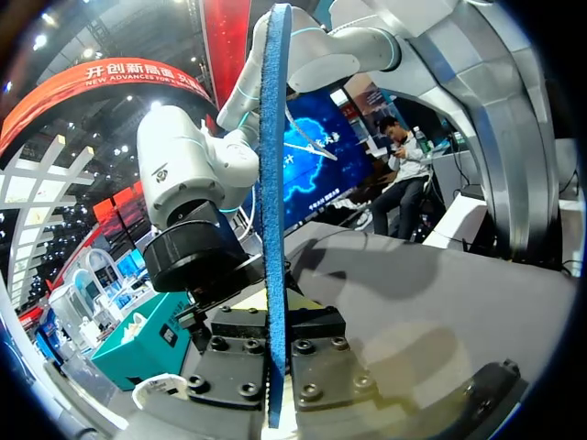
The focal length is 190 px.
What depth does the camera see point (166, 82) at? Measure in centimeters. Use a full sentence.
The distance between the lens and point (166, 82) is 294.7 cm.

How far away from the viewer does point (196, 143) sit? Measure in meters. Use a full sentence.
Point (196, 143) has a depth from the camera of 0.209 m.

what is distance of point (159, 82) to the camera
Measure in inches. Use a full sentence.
Relative to the camera, point (159, 82) sits at a depth of 107.6 in.

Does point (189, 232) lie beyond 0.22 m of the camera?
No.

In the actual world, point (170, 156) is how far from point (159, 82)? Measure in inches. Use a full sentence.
Measured point to point, point (170, 156) and point (159, 82) are 185.8 in apart.

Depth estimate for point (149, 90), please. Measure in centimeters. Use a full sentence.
Seen from the camera, point (149, 90) lies at a depth of 291.5 cm.

